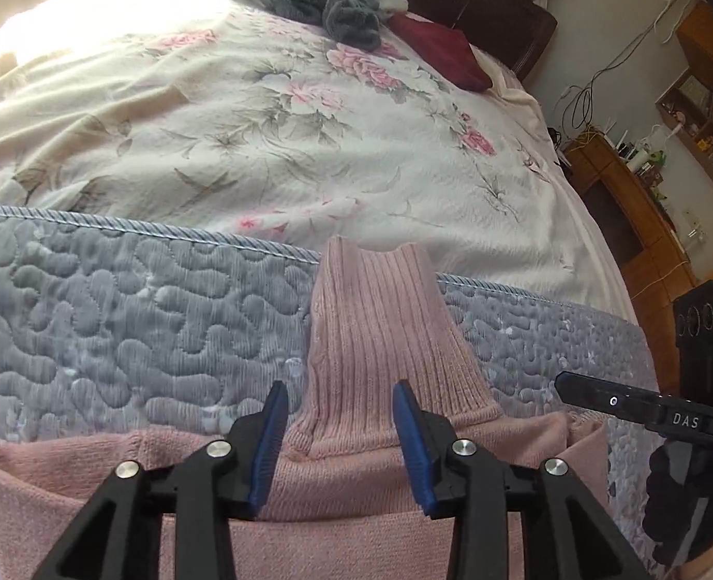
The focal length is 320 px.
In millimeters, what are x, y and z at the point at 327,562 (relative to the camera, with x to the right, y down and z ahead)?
(-14, 156, 132)

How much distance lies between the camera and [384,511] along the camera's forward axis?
163 mm

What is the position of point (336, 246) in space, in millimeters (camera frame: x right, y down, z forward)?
(-14, -31, 228)

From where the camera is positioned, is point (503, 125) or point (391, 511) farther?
point (503, 125)

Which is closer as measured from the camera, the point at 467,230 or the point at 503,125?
the point at 467,230

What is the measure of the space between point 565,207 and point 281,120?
25.26 inches

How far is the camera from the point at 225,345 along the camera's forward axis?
7.02 inches

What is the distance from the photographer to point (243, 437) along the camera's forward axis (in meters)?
0.081

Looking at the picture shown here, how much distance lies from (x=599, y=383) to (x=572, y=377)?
0.074 ft

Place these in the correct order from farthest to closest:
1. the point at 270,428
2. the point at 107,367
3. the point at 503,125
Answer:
the point at 503,125, the point at 107,367, the point at 270,428

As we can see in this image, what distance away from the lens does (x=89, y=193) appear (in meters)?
0.156

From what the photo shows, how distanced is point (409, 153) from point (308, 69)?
204 mm

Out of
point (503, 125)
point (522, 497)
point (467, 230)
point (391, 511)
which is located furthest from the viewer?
point (503, 125)

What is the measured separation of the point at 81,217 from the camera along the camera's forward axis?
0.484ft

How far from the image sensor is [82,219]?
14.7 centimetres

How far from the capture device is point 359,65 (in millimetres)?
466

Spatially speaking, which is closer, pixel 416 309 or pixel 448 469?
pixel 448 469

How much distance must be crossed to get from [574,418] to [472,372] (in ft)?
0.525

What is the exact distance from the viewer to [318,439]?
0.167 meters

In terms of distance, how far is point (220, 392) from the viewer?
16.6cm

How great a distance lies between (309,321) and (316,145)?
19.3cm

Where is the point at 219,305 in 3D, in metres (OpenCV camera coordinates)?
(-0.085, 0.009, 0.184)

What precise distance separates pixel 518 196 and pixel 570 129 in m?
1.704
